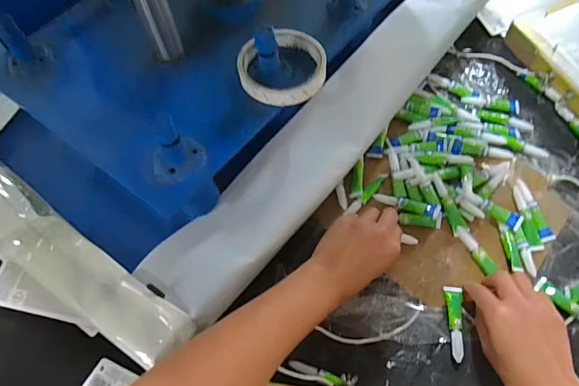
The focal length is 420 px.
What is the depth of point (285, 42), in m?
0.420
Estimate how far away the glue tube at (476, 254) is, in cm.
48.8
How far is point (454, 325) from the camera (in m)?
0.455
